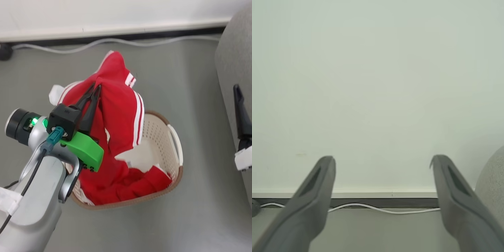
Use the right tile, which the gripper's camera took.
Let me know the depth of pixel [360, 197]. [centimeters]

69.2 cm

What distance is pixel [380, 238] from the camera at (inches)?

24.2 in

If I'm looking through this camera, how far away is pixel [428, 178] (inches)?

25.8 in

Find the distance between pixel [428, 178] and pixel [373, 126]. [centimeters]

20.8 cm

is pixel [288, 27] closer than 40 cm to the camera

no

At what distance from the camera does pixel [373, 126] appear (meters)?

0.602 m

